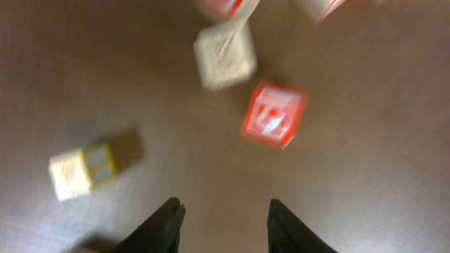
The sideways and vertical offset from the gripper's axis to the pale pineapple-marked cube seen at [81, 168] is 4.1 in left and 1.0 in down.
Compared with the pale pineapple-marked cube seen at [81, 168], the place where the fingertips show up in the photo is lower.
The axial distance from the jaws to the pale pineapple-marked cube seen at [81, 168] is 2.6 in.
